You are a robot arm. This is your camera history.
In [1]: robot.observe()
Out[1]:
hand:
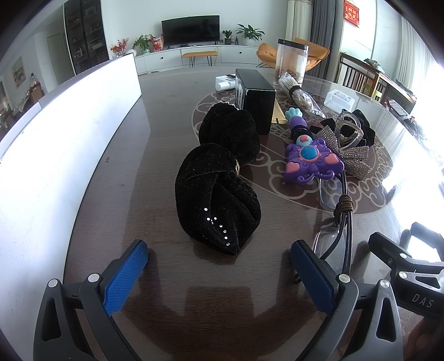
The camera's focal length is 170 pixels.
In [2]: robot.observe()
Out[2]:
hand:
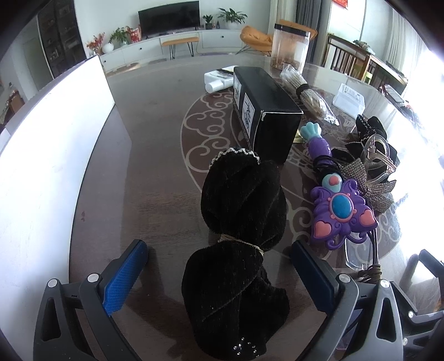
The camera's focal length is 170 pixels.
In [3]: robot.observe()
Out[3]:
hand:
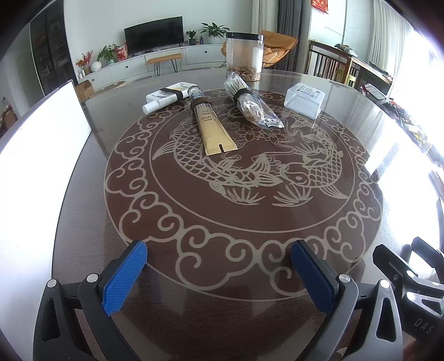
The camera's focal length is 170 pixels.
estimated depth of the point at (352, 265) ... 0.099 m
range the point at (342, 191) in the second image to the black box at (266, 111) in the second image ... 0.083 m
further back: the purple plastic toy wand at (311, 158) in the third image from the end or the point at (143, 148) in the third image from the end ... The point at (143, 148) in the third image from the end
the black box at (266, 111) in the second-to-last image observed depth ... 0.102 m
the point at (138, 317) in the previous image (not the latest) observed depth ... 0.087 m
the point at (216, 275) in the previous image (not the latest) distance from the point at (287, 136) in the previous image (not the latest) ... 0.110 m
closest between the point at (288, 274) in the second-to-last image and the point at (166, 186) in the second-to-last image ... The point at (288, 274) in the second-to-last image
